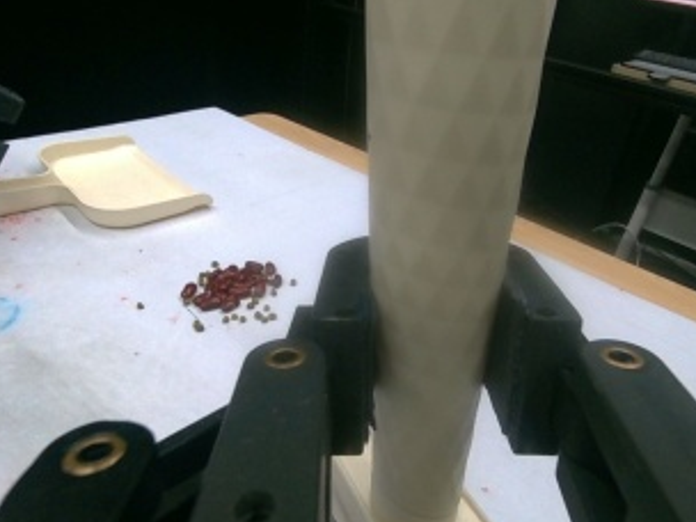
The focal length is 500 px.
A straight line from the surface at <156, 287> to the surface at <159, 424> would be 0.13 m long.
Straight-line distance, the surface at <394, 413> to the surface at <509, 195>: 0.05 m.
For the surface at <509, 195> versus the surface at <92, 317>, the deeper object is the surface at <92, 317>.
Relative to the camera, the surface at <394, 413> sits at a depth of 0.10 m.
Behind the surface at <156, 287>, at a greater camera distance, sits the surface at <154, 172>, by 0.16 m.
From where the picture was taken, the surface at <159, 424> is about 0.27 m away.
